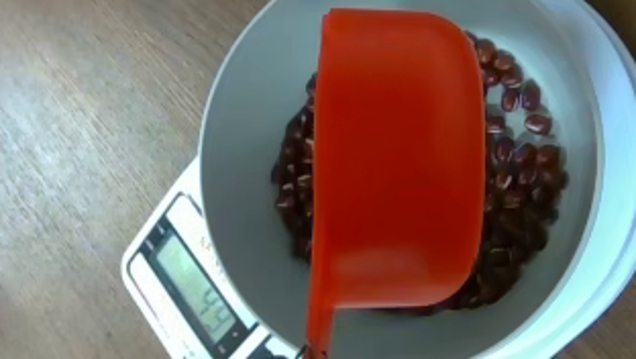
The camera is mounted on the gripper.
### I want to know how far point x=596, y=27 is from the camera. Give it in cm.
20.5

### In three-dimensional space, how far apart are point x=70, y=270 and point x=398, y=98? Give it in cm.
29.4

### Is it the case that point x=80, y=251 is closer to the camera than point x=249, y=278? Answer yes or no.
no

